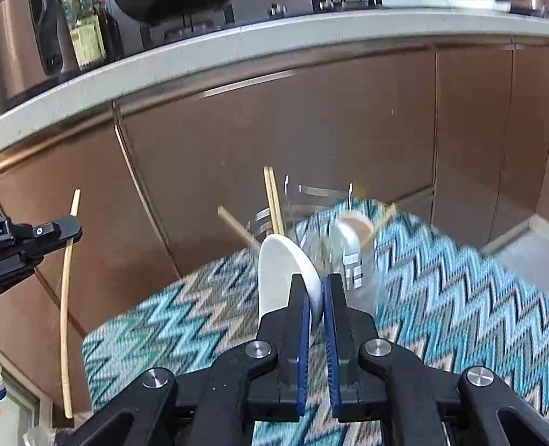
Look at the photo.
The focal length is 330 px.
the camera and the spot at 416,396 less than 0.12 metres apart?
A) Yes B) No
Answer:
A)
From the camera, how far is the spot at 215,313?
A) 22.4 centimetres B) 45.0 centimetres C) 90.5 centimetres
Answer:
B)
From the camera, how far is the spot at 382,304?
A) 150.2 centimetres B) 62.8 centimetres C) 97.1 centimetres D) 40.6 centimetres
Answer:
D)
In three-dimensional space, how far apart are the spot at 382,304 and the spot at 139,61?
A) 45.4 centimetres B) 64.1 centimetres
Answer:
A)
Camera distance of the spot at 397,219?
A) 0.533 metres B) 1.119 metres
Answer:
A)
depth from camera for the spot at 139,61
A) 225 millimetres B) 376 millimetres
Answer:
B)
